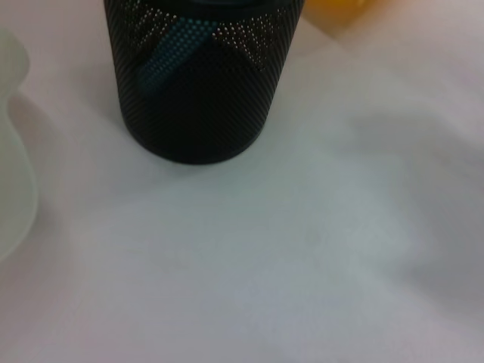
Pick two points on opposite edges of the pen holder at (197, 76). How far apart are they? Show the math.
Actual span ≈ 7.4 cm
Edge pixels: (116, 82), (277, 82)
Span in the image = 277 - 116 = 161 px
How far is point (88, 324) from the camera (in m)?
0.193
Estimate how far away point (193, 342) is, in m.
0.196
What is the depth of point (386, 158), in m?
0.251
